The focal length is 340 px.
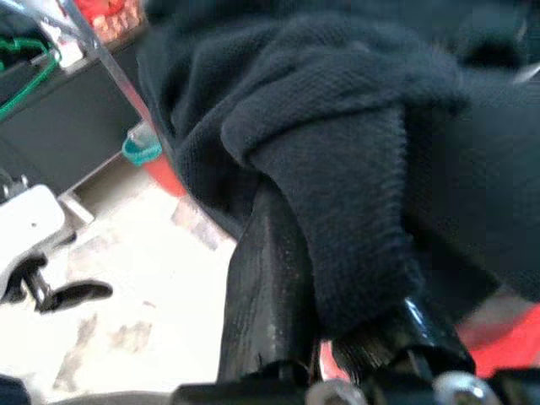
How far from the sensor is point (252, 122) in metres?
0.063

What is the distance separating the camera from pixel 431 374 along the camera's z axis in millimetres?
66

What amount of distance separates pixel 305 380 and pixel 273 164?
0.042 meters

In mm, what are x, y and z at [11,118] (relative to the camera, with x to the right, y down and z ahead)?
(-703, -212, 918)

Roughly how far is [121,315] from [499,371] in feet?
3.396

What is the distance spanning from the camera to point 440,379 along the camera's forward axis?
63 mm

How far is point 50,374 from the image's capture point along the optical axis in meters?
0.893

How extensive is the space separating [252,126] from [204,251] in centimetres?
96.3

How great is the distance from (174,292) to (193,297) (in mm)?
63

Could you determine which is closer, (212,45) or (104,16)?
(212,45)

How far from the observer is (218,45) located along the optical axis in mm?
87

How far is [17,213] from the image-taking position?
24.7cm

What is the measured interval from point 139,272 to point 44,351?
322 mm

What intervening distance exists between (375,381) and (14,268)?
31.0cm

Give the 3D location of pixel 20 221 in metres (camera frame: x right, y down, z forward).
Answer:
(-0.183, 0.018, 0.248)

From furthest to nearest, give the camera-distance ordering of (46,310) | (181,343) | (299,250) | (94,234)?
(94,234)
(181,343)
(46,310)
(299,250)

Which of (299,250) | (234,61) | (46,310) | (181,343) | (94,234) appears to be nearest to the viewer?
(299,250)

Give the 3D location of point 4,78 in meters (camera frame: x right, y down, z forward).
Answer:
(-0.699, -0.310, 0.892)

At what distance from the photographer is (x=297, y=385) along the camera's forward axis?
0.065 m

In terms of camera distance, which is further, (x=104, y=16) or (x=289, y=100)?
(x=104, y=16)

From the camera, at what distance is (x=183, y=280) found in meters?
0.954

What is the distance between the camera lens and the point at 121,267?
3.393 feet
